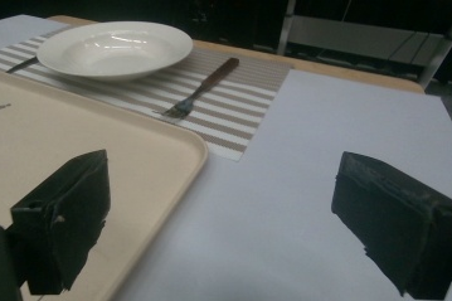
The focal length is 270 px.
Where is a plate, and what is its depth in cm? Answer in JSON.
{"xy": [111, 51], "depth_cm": 43.6}
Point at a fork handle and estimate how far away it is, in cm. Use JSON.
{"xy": [229, 66], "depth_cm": 39.9}
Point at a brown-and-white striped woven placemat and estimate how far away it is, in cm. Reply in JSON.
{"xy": [224, 119], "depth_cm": 30.9}
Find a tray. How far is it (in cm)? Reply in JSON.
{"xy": [10, 126], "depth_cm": 28.7}
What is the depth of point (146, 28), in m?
0.453
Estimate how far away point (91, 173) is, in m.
0.078
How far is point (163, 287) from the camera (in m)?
0.168
